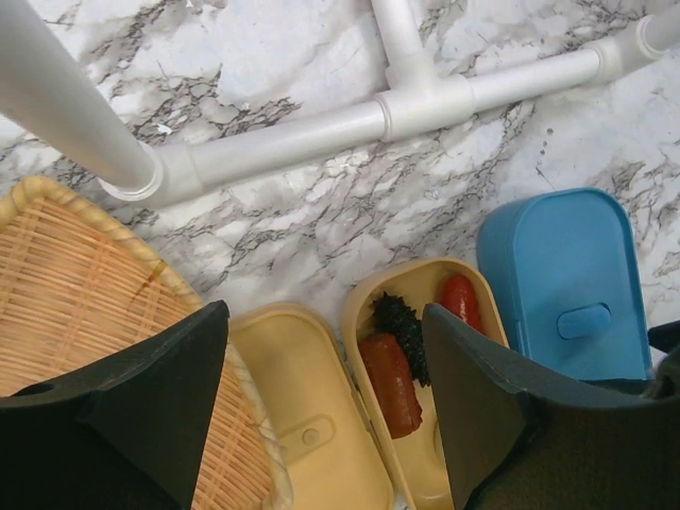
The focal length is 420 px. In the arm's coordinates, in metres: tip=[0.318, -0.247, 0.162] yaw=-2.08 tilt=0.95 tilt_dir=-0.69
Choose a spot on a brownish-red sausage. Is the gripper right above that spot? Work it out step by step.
Brownish-red sausage: pixel (384, 356)
Going straight down, the gripper lands at: (280, 297)
Offset right in the picture ≈ 0.066 m
Offset up in the picture ≈ -0.039 m
Picture right, in the arm's axes = (cos(yaw), sin(yaw)) = (cos(-2.08), sin(-2.08)) = (-0.487, -0.873)
Picture up, in the arm's axes = (-sin(yaw), cos(yaw)) = (0.873, -0.487)
Move = offset right · picture right + offset up · picture up = 0.066 · (-0.487, -0.873) + (-0.039) · (0.873, -0.487) = (-0.066, -0.039) m
New position = tip + move = (0.318, -0.247) + (-0.066, -0.039) = (0.252, -0.286) m
Length of the move = √((-0.066)² + (-0.039)²) = 0.077 m
Lined up (within 0.02 m)? 0.077 ≥ 0.02, so no
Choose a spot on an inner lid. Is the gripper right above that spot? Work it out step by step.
Inner lid: pixel (581, 326)
Going straight down, the gripper lands at: (280, 297)
Offset right in the picture ≈ 0.205 m
Offset up in the picture ≈ -0.020 m
Picture right, in the arm's axes = (cos(yaw), sin(yaw)) = (cos(-2.08), sin(-2.08)) = (-0.487, -0.873)
Picture up, in the arm's axes = (-sin(yaw), cos(yaw)) = (0.873, -0.487)
Move = offset right · picture right + offset up · picture up = 0.205 · (-0.487, -0.873) + (-0.020) · (0.873, -0.487) = (-0.117, -0.169) m
New position = tip + move = (0.318, -0.247) + (-0.117, -0.169) = (0.201, -0.416) m
Length of the move = √((-0.117)² + (-0.169)²) = 0.206 m
Lined up (within 0.02 m)? 0.206 ≥ 0.02, so no
